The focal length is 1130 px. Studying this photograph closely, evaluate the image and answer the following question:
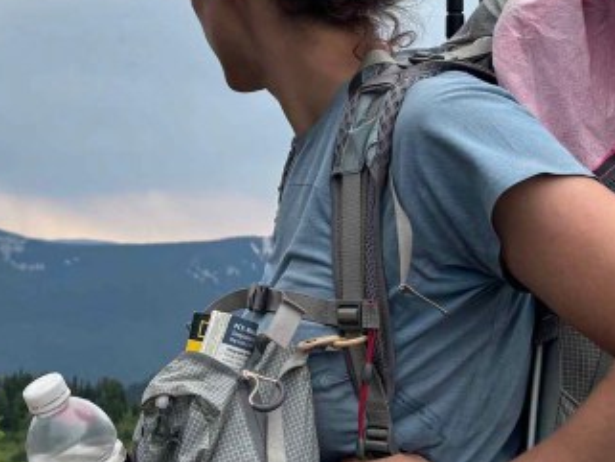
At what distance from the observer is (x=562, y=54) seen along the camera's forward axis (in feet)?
6.34

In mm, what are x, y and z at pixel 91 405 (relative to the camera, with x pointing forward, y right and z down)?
(2337, -455, 366)

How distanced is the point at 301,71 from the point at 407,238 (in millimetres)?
475

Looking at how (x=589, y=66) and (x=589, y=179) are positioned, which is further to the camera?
(x=589, y=66)

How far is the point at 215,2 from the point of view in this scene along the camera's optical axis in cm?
212

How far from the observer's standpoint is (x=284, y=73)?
212 cm

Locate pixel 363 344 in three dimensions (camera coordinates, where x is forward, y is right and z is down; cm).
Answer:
(180, 9, 18)

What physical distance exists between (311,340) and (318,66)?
0.55 metres

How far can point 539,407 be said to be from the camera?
195cm

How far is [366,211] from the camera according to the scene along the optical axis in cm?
181

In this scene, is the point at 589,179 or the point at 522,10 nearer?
the point at 589,179

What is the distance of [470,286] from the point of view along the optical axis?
5.97 feet

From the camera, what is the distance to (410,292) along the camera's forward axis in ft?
5.91

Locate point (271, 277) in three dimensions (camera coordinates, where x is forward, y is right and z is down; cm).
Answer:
(197, -6, 8)

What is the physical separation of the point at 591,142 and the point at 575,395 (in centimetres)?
43

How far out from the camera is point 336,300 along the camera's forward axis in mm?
1807

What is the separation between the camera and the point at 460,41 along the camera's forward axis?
212 cm

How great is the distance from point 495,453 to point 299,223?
0.52m

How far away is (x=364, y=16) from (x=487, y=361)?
26.7 inches

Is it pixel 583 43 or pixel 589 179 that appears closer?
pixel 589 179

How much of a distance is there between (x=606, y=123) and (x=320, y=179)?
0.49 m
